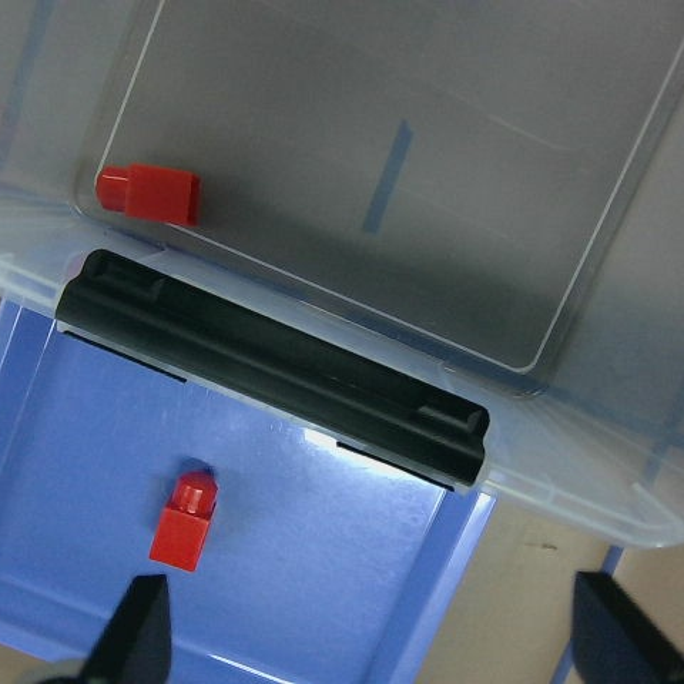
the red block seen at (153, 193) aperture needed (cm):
3.1
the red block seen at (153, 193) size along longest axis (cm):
6.1
